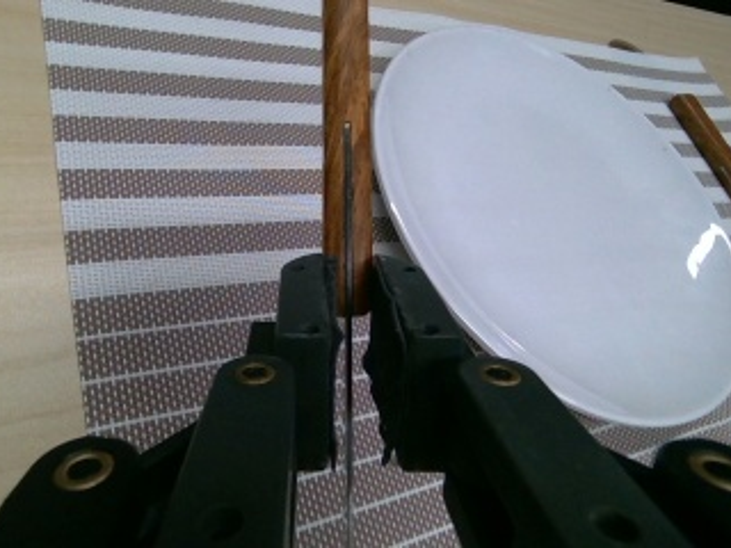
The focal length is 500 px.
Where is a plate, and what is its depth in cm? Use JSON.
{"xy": [553, 215], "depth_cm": 22.9}
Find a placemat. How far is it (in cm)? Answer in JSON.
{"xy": [188, 195], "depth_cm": 17.1}
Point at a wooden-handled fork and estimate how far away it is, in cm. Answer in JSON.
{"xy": [725, 160], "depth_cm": 30.7}
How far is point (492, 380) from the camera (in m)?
0.07
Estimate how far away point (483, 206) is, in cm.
21.5
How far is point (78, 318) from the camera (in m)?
0.14
